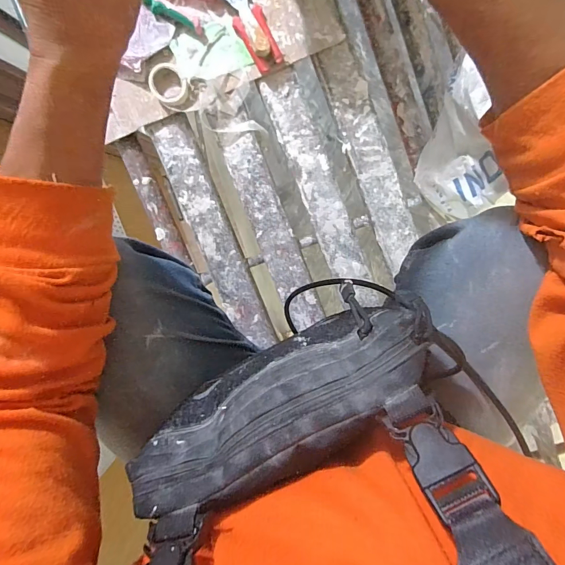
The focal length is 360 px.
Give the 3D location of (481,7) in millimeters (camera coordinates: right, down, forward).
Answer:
(108, -149, 191)

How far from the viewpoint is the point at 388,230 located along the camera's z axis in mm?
640

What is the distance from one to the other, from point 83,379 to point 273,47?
0.566 m

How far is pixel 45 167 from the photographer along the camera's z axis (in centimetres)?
21.5

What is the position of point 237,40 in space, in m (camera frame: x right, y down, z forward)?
(-0.074, -0.401, 0.599)

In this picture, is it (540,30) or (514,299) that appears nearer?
(540,30)

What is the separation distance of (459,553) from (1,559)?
22.4 centimetres

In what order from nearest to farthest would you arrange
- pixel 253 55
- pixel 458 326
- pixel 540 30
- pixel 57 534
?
pixel 540 30
pixel 57 534
pixel 458 326
pixel 253 55

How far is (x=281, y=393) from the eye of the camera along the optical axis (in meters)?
0.254

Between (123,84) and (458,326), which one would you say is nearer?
(458,326)

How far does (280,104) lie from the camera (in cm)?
61.8

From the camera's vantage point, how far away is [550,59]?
0.630 ft

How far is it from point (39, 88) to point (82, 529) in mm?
256

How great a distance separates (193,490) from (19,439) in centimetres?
11.0

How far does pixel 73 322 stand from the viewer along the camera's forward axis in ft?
0.813

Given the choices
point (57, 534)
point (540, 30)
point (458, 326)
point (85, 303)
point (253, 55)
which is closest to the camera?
point (540, 30)

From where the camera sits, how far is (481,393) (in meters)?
0.307

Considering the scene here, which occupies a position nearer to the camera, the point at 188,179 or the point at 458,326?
the point at 458,326

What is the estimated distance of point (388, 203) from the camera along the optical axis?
2.076 ft

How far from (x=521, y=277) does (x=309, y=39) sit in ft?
1.738

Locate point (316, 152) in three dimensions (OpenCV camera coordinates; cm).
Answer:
(6.1, -22.8, 62.9)

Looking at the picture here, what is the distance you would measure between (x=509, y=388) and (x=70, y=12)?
0.390 metres

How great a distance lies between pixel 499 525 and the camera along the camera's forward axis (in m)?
0.167
